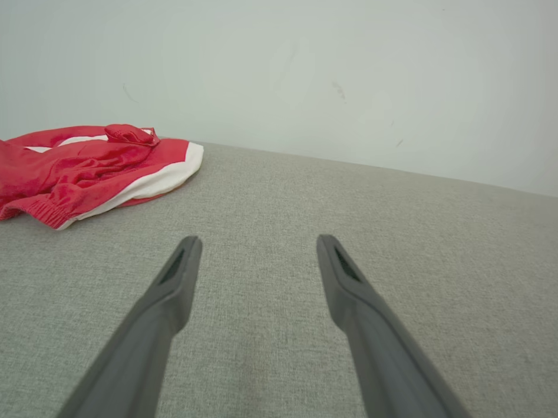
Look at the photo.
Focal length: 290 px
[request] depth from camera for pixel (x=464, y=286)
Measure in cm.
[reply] 25.3 centimetres
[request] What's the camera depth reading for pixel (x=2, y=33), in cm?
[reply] 48.0 centimetres
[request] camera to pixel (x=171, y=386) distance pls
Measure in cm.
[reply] 15.4 centimetres
